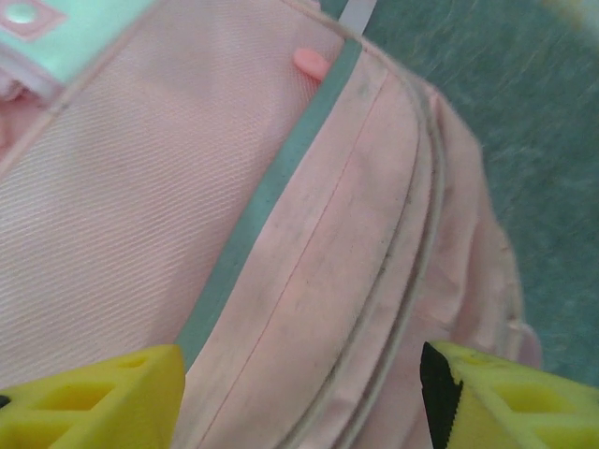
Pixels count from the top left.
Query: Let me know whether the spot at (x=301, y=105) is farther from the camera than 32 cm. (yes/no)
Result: no
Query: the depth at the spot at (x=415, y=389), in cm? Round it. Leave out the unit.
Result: 17
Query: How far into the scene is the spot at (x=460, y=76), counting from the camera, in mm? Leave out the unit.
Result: 339
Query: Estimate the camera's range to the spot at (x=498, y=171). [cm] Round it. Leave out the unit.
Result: 30
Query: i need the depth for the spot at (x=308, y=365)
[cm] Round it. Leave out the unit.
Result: 14
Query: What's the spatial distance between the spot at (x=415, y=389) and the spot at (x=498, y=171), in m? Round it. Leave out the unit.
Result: 0.21
